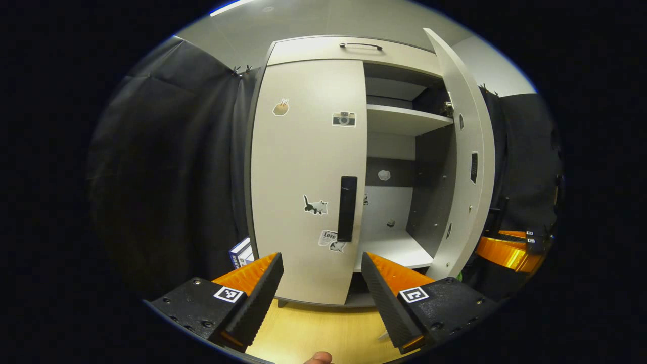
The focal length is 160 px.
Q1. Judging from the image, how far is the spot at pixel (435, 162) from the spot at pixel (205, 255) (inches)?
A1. approx. 41.3 inches

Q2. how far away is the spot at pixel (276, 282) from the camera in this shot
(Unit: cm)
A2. approx. 11.1 centimeters

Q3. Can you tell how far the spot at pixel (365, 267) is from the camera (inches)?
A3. approx. 5.1 inches

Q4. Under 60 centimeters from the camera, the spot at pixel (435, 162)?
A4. yes

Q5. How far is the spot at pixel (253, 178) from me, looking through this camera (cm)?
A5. approx. 34.3 centimeters

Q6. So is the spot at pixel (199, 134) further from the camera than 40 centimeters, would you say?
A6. yes

